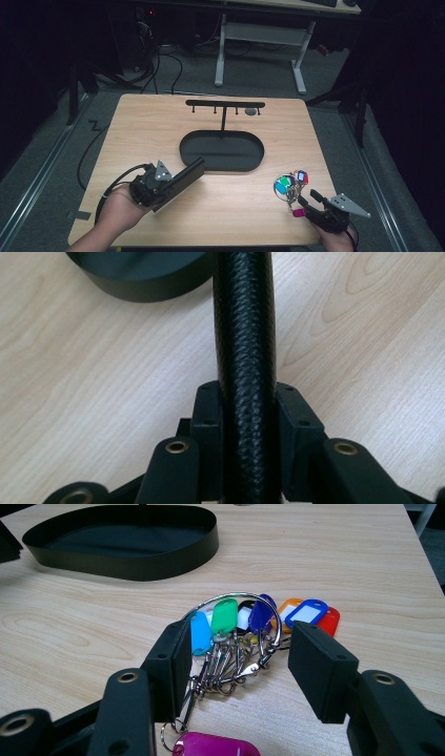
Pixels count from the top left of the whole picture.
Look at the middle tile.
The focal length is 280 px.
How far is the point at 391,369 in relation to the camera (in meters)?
0.20

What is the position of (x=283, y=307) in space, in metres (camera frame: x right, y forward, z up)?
(0.048, 0.218, 0.055)

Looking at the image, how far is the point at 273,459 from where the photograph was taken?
88mm

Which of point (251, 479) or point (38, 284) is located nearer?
point (251, 479)

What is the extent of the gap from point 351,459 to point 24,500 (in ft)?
0.77

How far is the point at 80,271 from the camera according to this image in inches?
9.87

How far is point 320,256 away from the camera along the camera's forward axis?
22.7 cm

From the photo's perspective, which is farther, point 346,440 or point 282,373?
point 282,373

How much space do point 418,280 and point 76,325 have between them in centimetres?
27.4

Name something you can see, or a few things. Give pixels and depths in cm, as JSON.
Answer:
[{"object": "flat black textured-leather case", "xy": [244, 350], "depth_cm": 9.4}]

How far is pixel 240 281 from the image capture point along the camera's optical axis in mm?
98

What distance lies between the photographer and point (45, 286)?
9.85 inches

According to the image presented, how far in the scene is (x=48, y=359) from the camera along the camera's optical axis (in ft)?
0.75

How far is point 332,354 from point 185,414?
11.6cm

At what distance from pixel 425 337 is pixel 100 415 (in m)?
0.25

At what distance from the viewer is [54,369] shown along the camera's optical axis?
0.23m

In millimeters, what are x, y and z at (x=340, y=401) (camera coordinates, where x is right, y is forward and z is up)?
(83, 194, -17)
